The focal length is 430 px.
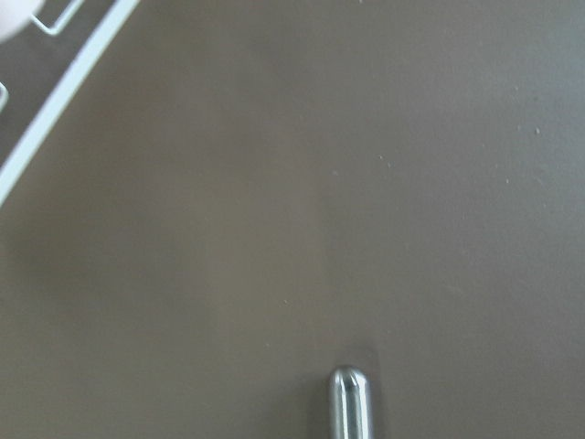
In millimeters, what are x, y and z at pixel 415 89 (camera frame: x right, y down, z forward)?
(81, -88, 283)

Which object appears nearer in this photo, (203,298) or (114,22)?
(203,298)

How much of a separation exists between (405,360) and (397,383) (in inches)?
0.55

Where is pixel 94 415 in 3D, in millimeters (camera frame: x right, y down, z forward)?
(-113, 110, 241)

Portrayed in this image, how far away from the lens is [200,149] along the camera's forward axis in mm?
270

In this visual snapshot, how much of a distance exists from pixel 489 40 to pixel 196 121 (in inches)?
8.14

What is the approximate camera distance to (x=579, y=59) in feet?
0.96

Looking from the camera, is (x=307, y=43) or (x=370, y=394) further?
(x=307, y=43)

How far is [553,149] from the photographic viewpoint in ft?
0.92

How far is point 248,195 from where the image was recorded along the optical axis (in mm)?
266

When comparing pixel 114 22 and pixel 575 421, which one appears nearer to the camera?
pixel 575 421

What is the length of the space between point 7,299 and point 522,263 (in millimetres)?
313

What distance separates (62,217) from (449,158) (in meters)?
0.24

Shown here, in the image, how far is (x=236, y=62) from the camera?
281mm

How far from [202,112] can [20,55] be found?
0.12 meters

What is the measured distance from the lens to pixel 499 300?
261 mm

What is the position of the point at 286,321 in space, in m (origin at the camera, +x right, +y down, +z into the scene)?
(-0.004, 0.060, 0.254)

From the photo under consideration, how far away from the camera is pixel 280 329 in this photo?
0.25m

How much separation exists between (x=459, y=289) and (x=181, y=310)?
169mm

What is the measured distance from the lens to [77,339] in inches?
9.75

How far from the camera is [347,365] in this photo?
251 millimetres
